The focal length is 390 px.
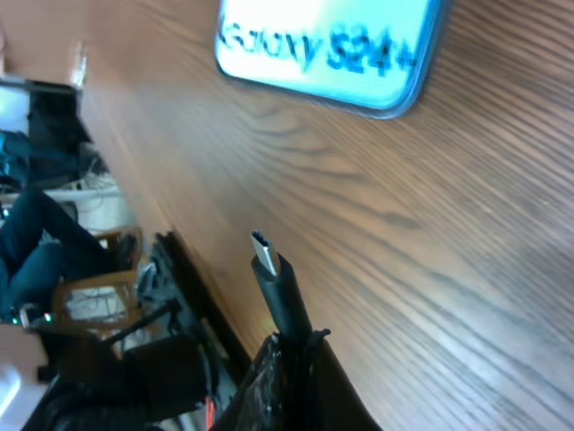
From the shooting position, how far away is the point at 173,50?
16.48 inches

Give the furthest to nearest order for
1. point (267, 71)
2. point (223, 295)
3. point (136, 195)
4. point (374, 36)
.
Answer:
1. point (136, 195)
2. point (223, 295)
3. point (267, 71)
4. point (374, 36)

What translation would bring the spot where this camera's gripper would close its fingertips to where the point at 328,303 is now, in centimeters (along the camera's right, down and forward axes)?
(2.5, 2.7, 17.5)

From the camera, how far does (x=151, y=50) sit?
0.464m

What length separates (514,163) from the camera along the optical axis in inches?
6.73

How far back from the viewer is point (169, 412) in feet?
1.012

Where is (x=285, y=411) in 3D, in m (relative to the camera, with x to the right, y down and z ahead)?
(0.000, 0.030, 0.060)

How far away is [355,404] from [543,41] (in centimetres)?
17.4

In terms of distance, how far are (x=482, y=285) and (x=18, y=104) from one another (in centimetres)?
399.9

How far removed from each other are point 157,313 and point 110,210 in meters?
2.728

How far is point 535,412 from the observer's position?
17.2 centimetres

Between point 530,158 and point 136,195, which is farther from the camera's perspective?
point 136,195

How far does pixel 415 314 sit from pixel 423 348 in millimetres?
20

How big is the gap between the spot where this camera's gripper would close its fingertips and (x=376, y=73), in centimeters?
7.0

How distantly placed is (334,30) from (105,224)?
3032 millimetres

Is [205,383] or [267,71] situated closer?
[267,71]

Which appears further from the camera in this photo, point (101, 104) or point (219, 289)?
point (101, 104)

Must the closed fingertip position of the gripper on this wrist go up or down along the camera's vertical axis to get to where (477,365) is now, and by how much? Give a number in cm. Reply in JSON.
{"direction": "down", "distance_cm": 4.2}

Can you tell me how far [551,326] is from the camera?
16.5cm

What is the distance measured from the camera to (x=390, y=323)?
0.231m

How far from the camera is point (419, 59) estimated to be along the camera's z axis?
3.26 inches

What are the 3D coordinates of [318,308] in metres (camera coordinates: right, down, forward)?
(0.023, 0.066, 0.278)

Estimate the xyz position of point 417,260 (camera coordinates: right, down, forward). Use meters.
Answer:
(0.073, 0.025, 0.213)

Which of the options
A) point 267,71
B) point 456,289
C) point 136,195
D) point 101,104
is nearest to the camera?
point 267,71

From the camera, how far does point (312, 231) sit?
0.907 ft

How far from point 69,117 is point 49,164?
1.455 ft

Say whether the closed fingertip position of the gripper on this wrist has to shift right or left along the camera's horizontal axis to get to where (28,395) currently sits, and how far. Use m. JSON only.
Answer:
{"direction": "left", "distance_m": 0.155}
